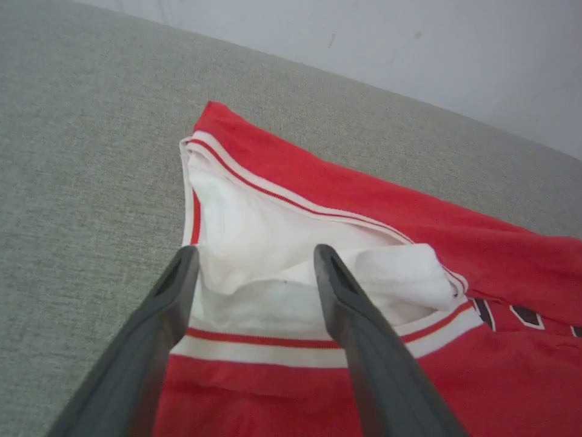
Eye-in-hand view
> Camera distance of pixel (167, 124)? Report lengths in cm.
~19.9 centimetres
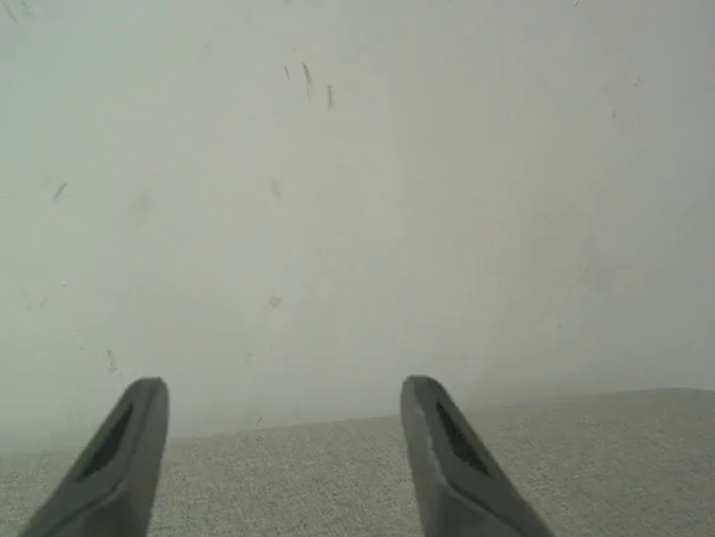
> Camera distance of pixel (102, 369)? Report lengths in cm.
~43.8 centimetres
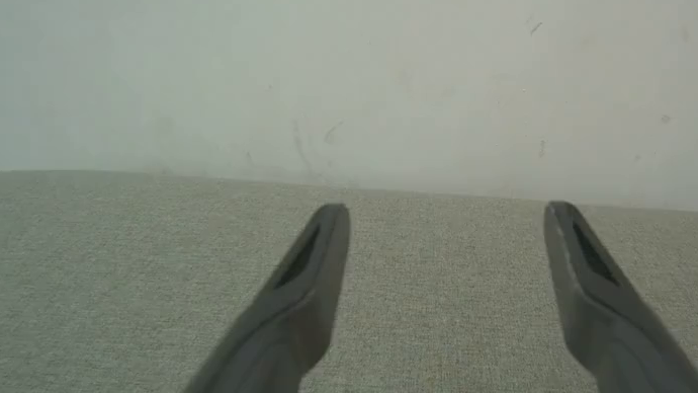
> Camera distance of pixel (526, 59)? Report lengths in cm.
~46.9 centimetres
